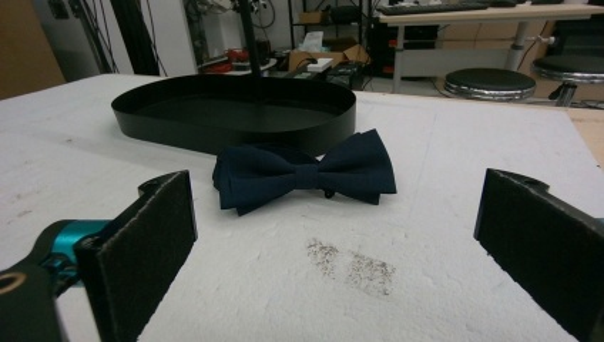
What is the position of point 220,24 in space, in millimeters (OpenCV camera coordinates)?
(-769, -1373, 2907)

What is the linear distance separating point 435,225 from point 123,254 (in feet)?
0.582

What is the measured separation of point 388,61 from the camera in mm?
2744

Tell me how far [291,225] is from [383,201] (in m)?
0.068

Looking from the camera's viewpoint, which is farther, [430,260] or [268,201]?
[268,201]

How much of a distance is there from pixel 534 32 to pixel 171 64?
7.758 ft

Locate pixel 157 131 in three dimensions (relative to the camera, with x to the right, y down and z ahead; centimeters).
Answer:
(-14.7, -4.0, 31.5)

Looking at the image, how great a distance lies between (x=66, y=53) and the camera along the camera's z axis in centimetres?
205.1

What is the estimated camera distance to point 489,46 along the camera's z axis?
169.4cm

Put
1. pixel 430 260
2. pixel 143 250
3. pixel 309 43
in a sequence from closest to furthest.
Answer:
1. pixel 143 250
2. pixel 430 260
3. pixel 309 43

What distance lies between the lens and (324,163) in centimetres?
21.7

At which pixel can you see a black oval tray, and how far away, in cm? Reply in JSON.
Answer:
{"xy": [235, 109], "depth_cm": 39.7}

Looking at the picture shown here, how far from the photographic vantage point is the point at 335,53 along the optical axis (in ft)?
8.112

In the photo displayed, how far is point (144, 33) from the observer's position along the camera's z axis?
133.9 cm

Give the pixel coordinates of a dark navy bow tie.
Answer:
(306, 173)

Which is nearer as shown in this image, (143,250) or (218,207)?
(143,250)

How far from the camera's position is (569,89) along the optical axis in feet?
4.453

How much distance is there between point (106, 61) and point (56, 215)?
1246 millimetres

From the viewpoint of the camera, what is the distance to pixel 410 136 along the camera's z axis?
304 millimetres
